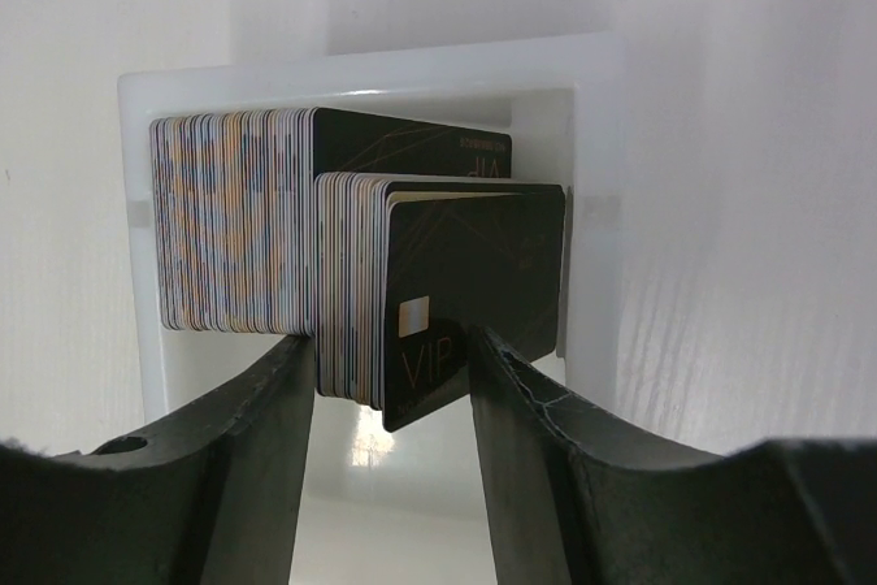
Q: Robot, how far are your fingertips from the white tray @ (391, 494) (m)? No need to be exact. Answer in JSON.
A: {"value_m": 0.10}
